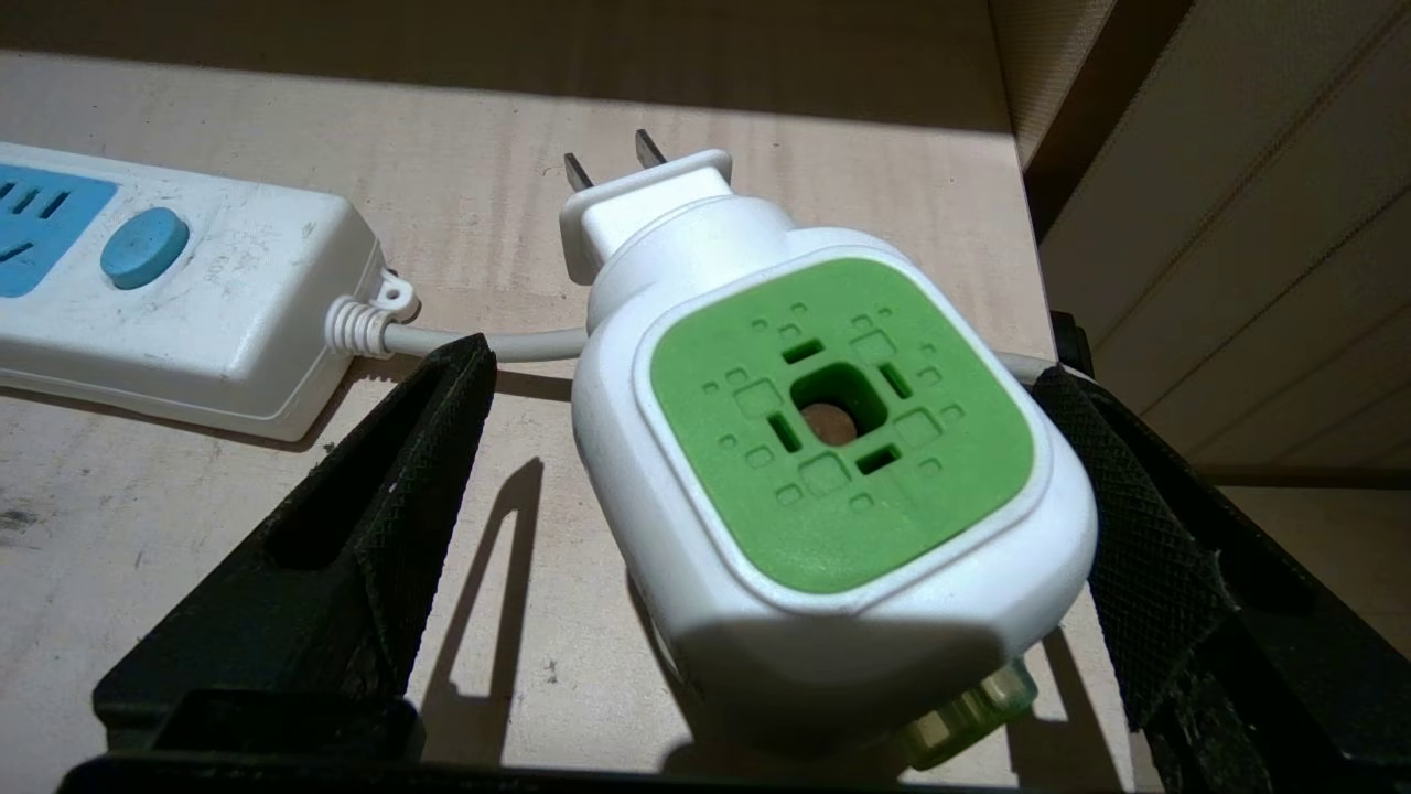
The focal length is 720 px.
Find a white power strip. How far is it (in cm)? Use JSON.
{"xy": [179, 271], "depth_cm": 14.8}
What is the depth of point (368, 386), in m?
0.17
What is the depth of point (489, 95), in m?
0.23
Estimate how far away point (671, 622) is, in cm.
7.2
